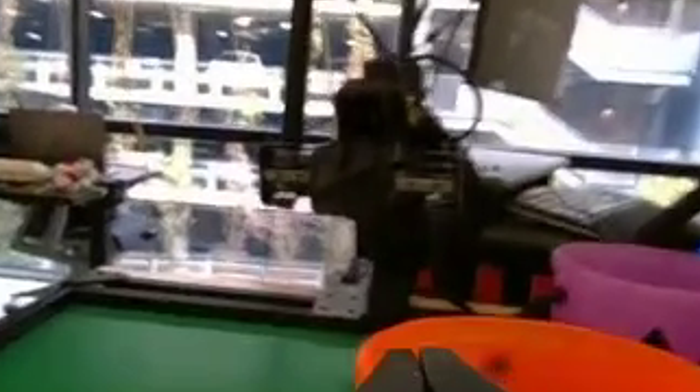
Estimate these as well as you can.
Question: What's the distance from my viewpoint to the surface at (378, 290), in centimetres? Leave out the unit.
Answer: 76.9

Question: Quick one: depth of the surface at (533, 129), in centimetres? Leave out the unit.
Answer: 361.2

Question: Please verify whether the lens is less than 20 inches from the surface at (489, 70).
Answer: no

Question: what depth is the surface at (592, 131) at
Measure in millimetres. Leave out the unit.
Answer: 3615

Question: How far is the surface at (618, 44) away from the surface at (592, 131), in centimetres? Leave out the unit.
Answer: 43.0

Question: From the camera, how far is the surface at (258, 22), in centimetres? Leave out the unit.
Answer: 344.9

